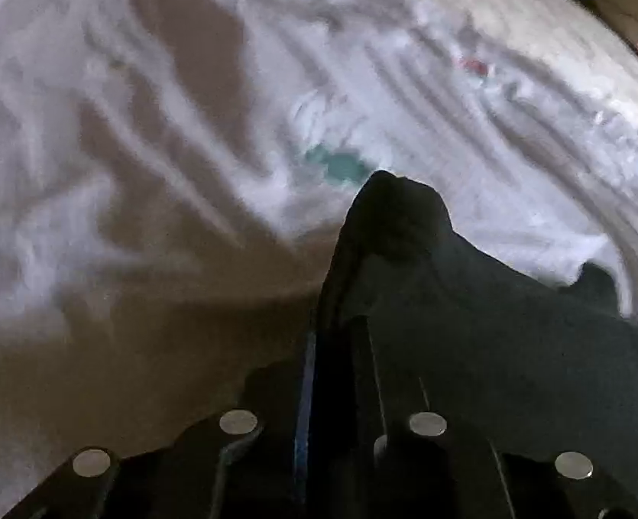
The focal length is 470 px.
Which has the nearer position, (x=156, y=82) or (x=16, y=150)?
(x=16, y=150)

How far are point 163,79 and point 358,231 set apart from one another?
0.155 meters

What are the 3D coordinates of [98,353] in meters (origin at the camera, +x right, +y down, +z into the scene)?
(-0.069, 0.031, 0.136)

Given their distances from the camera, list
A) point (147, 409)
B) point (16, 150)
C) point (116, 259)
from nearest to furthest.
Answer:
1. point (147, 409)
2. point (116, 259)
3. point (16, 150)

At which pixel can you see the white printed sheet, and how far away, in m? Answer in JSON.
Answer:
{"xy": [40, 159], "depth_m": 0.180}

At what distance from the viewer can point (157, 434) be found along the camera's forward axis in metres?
0.129

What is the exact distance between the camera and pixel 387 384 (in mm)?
95

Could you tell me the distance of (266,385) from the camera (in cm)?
9.4

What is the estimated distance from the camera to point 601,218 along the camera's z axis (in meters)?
0.315

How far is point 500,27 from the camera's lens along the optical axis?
65.2 cm

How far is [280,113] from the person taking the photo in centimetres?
23.6

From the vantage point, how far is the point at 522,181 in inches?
12.14

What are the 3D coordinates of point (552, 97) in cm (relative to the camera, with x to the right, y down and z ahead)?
(26.0, -17.6, 45.7)

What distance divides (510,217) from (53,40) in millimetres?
303

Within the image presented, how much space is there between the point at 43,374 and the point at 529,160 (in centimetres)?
34.6

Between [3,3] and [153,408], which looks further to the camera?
[3,3]

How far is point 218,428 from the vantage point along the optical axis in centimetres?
7.7

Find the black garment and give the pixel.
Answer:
[598,390]

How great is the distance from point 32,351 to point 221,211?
3.69 inches
